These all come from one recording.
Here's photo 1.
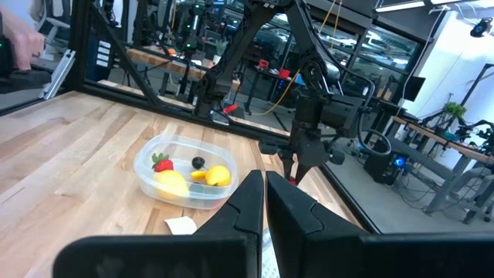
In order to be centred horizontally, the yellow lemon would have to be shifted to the right.
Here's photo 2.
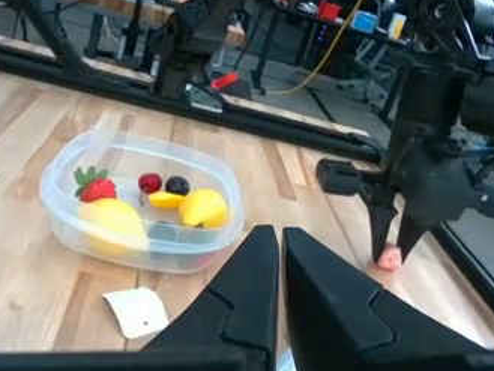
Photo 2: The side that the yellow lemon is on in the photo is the left.
